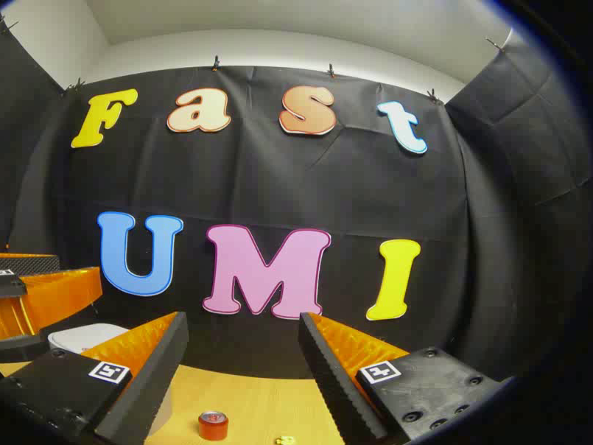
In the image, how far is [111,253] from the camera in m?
0.577

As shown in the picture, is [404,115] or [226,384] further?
[404,115]

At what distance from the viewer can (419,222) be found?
773mm

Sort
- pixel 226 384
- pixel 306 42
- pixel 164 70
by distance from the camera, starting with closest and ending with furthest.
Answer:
pixel 226 384 → pixel 164 70 → pixel 306 42

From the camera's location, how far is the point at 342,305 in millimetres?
694

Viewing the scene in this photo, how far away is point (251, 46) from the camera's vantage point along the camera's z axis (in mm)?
890

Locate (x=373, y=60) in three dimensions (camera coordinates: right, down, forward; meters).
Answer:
(0.526, -1.003, 0.984)

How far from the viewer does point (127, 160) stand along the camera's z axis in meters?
0.624

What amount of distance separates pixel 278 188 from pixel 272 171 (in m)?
0.067

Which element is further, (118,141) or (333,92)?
(333,92)

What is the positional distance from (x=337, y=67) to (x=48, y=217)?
1.442 metres

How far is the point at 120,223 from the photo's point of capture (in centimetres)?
59.3

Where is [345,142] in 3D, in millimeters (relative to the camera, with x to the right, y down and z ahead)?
(183, -304, 762)

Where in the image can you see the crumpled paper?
(286, 440)

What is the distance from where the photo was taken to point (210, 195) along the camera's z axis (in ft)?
2.165

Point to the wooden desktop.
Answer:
(249, 401)

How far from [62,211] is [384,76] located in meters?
1.637

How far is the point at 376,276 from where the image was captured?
723 mm

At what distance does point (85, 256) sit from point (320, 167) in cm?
87.2
